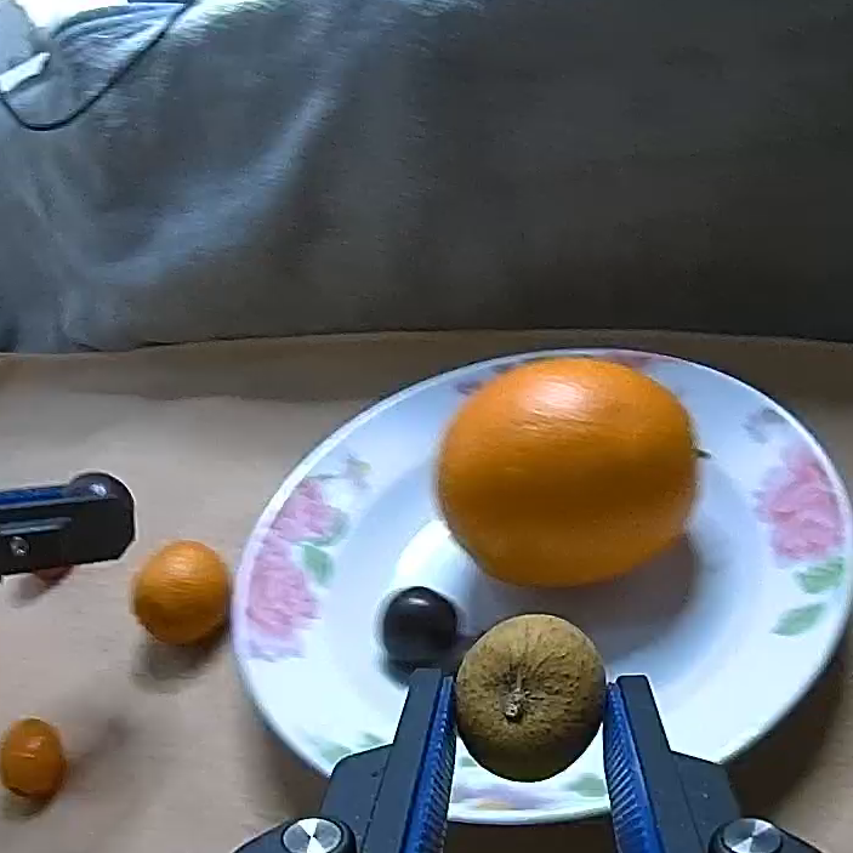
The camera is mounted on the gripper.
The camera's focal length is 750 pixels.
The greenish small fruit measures 2.4 centimeters across.
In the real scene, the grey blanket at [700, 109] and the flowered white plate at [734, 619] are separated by 16.8 centimeters, point to point.
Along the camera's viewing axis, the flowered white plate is 19.5 centimeters out.
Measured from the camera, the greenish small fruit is 11.5 centimeters away.
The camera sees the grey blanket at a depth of 22.4 centimeters.
